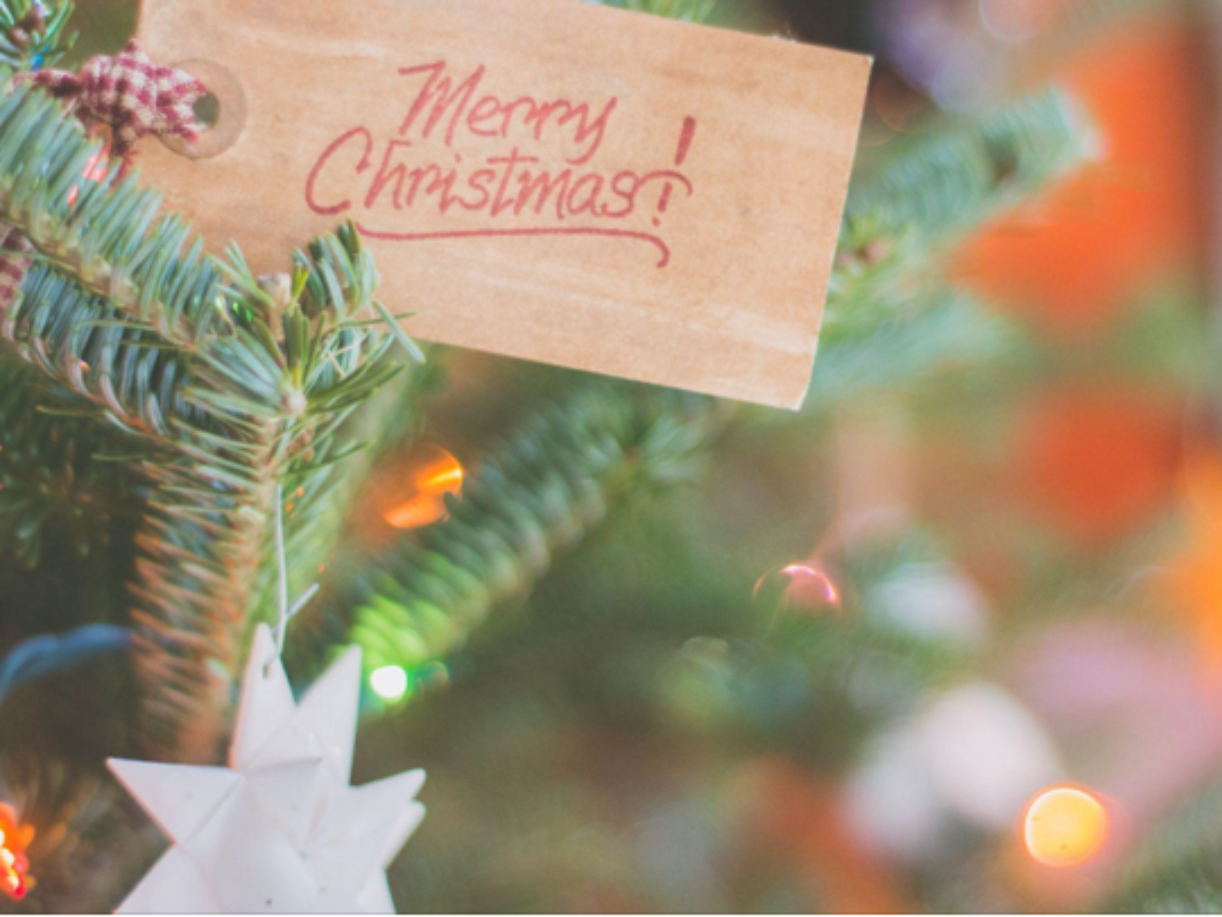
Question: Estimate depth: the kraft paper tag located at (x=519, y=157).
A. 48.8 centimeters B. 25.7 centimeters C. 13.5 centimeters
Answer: B

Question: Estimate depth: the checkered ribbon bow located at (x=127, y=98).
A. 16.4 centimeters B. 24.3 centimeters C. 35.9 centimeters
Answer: B

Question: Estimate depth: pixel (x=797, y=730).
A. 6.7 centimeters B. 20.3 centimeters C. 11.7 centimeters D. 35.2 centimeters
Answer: D

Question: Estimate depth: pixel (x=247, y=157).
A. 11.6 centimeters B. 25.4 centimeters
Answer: B

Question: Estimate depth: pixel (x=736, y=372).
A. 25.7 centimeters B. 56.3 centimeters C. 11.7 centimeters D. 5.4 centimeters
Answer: A

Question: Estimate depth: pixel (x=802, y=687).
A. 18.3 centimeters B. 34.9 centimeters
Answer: B

